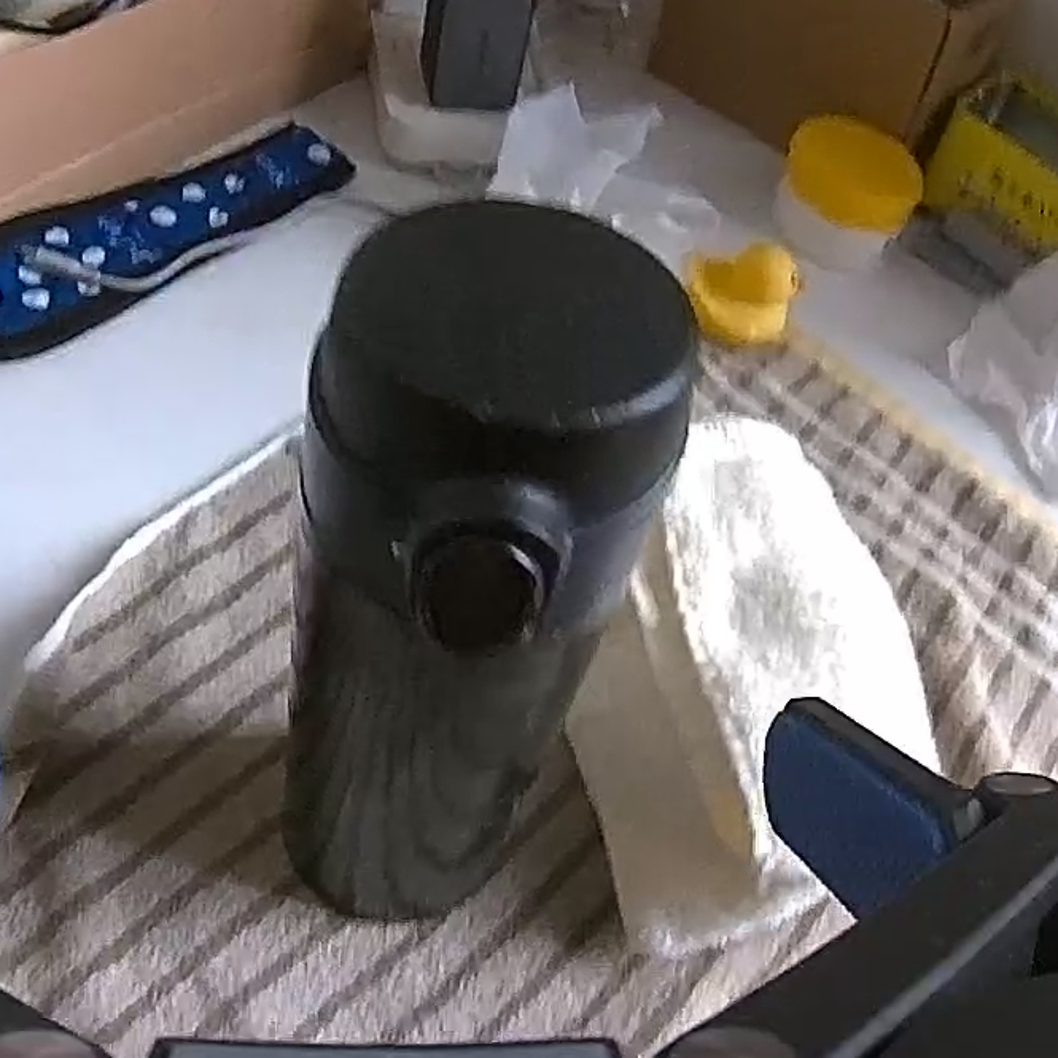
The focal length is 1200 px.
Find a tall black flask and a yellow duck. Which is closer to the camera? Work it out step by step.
Tall black flask: pixel (470, 559), depth ≈ 16.4 cm
Yellow duck: pixel (748, 288), depth ≈ 46.3 cm
Compare the depths: 16.4 < 46.3
Answer: tall black flask
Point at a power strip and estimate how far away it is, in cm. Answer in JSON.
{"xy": [439, 134], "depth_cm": 52.0}
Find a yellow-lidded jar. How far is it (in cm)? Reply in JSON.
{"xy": [851, 185], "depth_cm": 50.5}
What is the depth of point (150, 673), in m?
0.35
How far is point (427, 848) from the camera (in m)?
0.27
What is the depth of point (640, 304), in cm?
17.5
